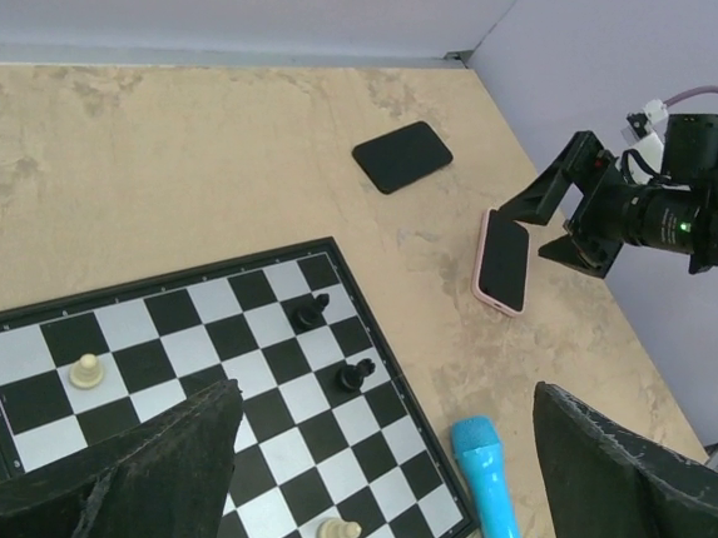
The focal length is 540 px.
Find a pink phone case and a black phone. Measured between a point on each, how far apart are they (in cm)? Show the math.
Pink phone case: pixel (504, 259), depth: about 70.0 cm
Black phone: pixel (402, 155), depth: about 68.4 cm
Gap across the image: about 18.5 cm
Depth gap = 70.0 - 68.4 = 1.6 cm
Distance = sqrt(gap across the image^2 + depth gap^2) = sqrt(18.5^2 + 1.6^2) = 18.6 cm
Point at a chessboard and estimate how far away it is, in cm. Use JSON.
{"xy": [177, 314], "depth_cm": 43.1}
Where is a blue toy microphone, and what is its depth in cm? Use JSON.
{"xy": [495, 513], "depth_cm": 50.0}
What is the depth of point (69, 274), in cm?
41.9
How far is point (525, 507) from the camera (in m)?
0.562
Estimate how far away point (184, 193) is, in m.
0.503
